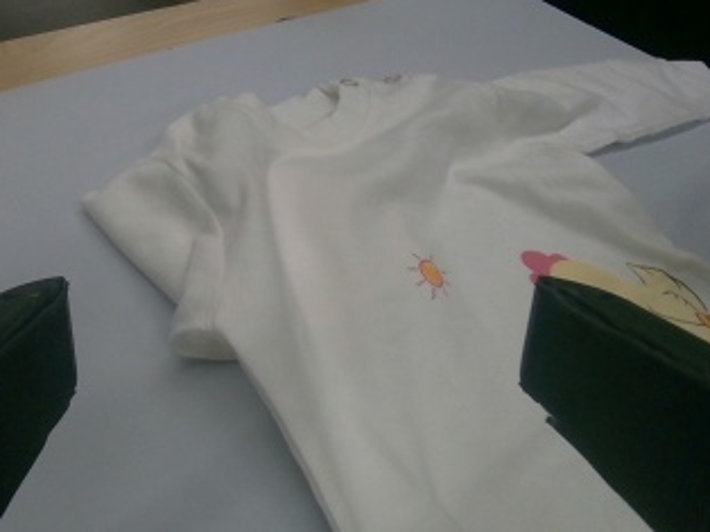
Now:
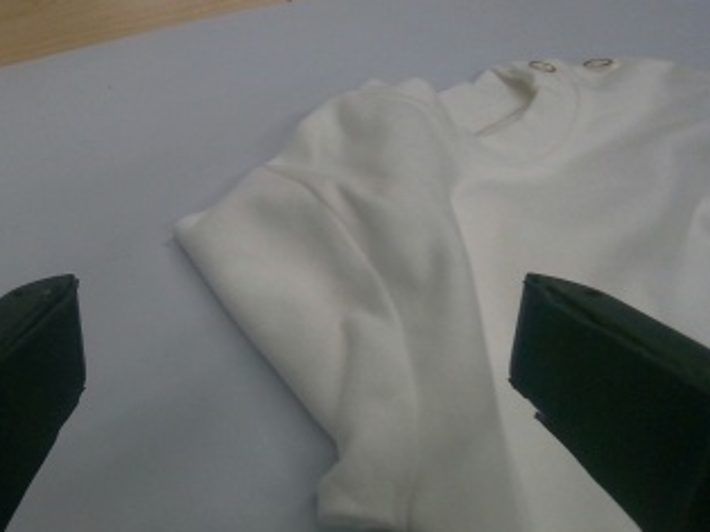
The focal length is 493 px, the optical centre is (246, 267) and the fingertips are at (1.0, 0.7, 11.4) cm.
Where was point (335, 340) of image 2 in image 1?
[184, 252]
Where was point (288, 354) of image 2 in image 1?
[156, 266]
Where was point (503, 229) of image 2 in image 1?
[304, 183]
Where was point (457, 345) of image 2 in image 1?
[250, 235]
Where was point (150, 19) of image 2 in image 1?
[67, 66]
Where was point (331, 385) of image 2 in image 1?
[179, 275]
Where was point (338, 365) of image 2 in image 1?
[184, 264]
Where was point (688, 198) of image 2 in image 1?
[443, 161]
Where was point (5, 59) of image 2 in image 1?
out of view
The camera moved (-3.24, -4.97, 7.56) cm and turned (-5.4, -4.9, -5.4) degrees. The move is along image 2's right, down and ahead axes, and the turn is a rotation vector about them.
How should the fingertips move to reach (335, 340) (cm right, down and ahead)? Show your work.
Match in image 1: (184, 252)
Lens distortion: small
Without the rotation = (184, 252) rotated by (5.4, 4.9, 5.4) degrees = (230, 202)
Shift in y = 202 - 340 = -138 px
Pixels from centre = 202 - 267 = -65 px
Depth = (focal length · move down - pixels from centre · move ahead) / shift = (493 · (-4.97) - (-65) · 7.56) / (-138) = (-2450.21 - (-491.4)) / (-138) = -1958.81 / (-138) = 14.2 cm
Right of the camera = (x - centre x) · depth / focal length = (335 - 246) · 14.2 / 493 = 2.6 cm
Down from the camera = (y - centre y) · depth / focal length = (340 - 267) · 14.2 / 493 = 2.1 cm
From the fingertips = (right, down, depth) - fingertips = (2.6, 2.1, 14.2) - (1.0, 0.7, 11.4) = (1.6, 1.4, 2.8) cm
Between the fingers? no
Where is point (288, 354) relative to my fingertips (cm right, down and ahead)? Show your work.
Match in image 1: (156, 266)
Lens distortion: small
Without the rotation = (156, 266) rotated by (5.4, 4.9, 5.4) degrees = (201, 213)
Shift in y = 213 - 354 = -141 px
Pixels from centre = 213 - 267 = -54 px
Depth = (focal length · move down - pixels from centre · move ahead) / shift = (493 · (-4.97) - (-54) · 7.56) / (-141) = (-2450.21 - (-408.24)) / (-141) = -2041.97 / (-141) = 14.5 cm
Right of the camera = (x - centre x) · depth / focal length = (288 - 246) · 14.5 / 493 = 1.2 cm
Down from the camera = (y - centre y) · depth / focal length = (354 - 267) · 14.5 / 493 = 2.6 cm
From the fingertips = (right, down, depth) - fingertips = (1.2, 2.6, 14.5) - (1.0, 0.7, 11.4) = (0.2, 1.9, 3.1) cm
Between the fingers? no
